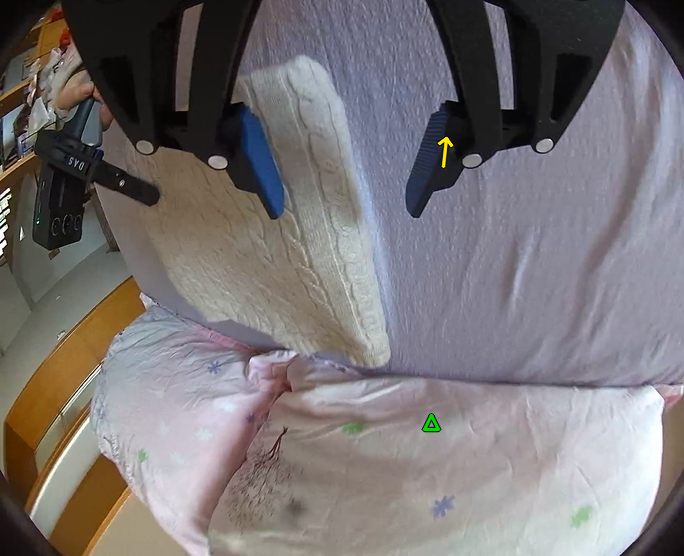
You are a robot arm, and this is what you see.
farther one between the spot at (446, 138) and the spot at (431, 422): The spot at (431, 422).
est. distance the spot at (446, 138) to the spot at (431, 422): 9 inches.
